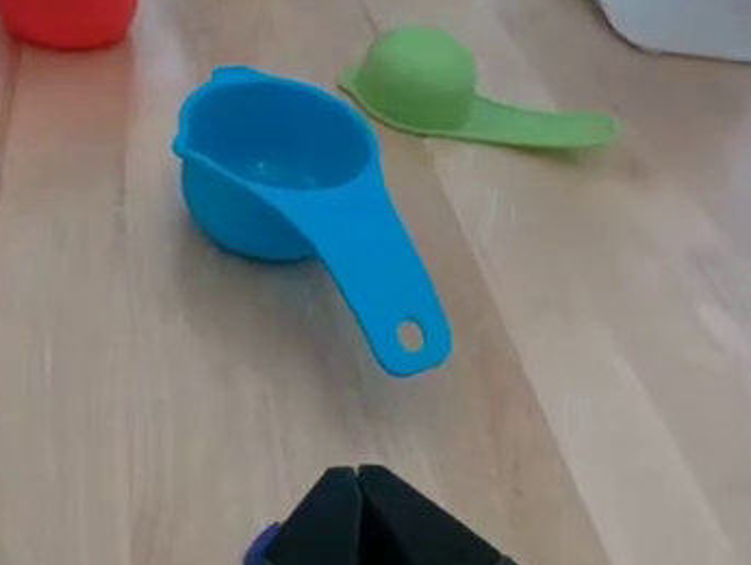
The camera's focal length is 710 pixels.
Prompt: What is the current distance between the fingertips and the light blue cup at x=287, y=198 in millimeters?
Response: around 135 millimeters

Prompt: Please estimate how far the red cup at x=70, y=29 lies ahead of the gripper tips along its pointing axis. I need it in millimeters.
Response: around 253 millimeters

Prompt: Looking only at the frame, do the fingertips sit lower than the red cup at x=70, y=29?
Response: yes

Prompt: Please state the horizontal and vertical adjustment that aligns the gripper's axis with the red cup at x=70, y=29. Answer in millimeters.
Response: 107 millimeters left, then 90 millimeters up

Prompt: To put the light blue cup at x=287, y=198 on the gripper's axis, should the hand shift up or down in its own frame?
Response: up

